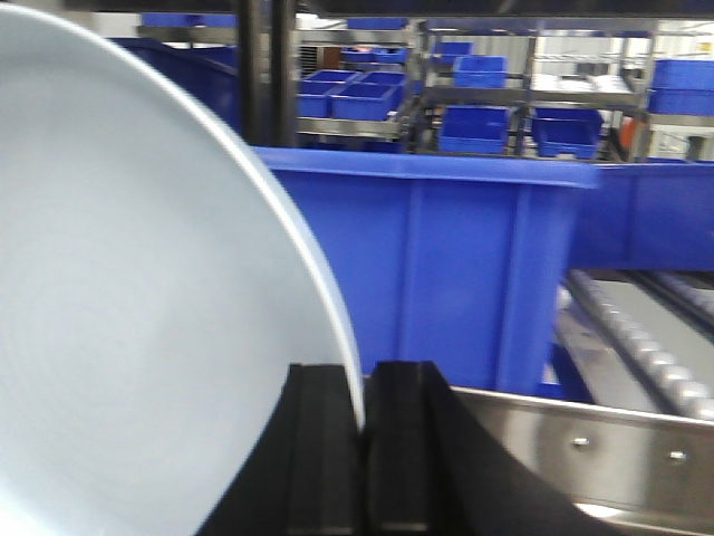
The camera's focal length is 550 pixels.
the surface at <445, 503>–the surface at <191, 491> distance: 9.3cm
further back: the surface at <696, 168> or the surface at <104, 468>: The surface at <696, 168>
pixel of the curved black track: No curved black track in this image
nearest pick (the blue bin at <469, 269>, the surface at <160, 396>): The surface at <160, 396>
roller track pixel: <647, 336>
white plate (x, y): <135, 303>
